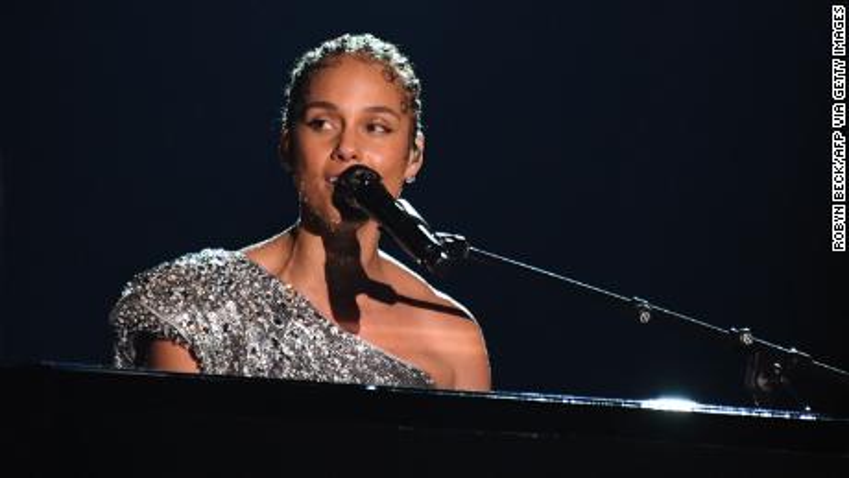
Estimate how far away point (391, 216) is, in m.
8.019
